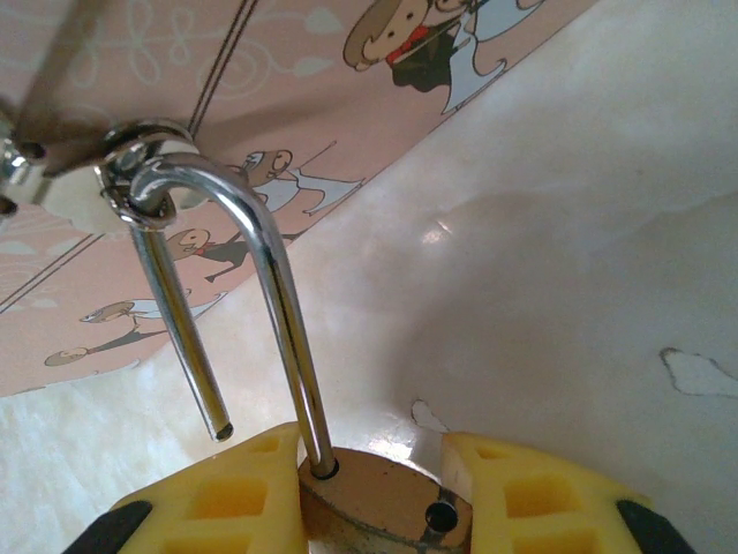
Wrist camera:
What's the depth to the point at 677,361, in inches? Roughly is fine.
~3 in

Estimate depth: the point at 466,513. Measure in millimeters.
~65 mm

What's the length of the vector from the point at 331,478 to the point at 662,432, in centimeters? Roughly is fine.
~6 cm

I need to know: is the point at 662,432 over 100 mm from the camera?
No

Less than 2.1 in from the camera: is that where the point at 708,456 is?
No

